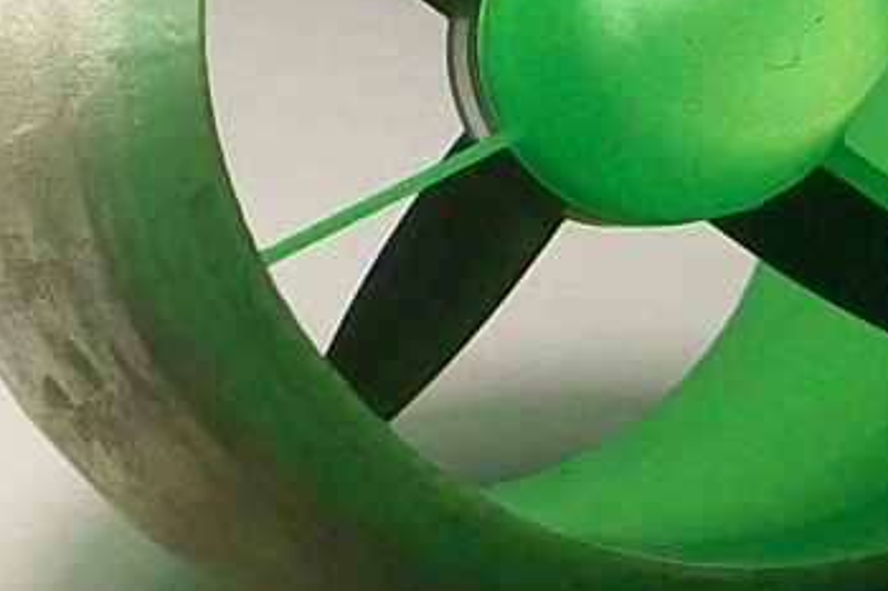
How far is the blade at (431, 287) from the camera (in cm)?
16.1
